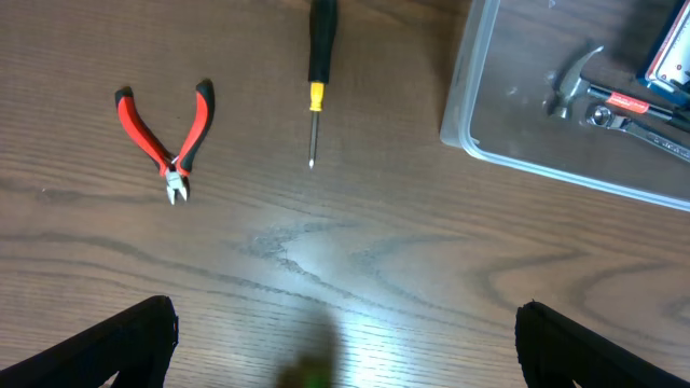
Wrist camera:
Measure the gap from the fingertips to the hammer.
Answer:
approximately 327 millimetres
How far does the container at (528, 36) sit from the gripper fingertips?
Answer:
approximately 319 millimetres
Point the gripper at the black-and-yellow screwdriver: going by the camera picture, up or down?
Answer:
up
